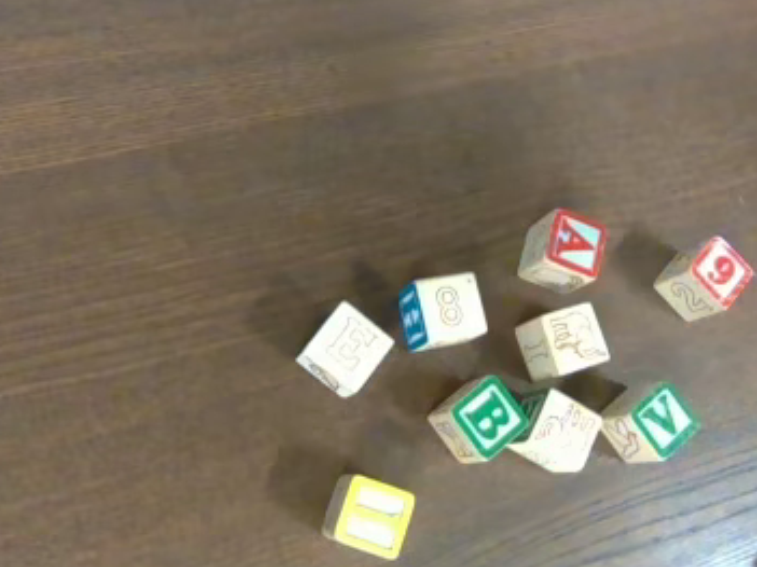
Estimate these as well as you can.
Test: the pale block at (350, 346) width greater than 50mm?
no
Estimate the yellow-faced cube at (374, 507)'s real width, not how big it looks in the image.
Probably around 35mm.
How wide should I open the fingers to get around the green-marked cube at (479, 421)?
38mm or so.
Given the red-and-white cube at (704, 277) and the pale block at (350, 346), return the one closer to the camera.
The pale block, I think.
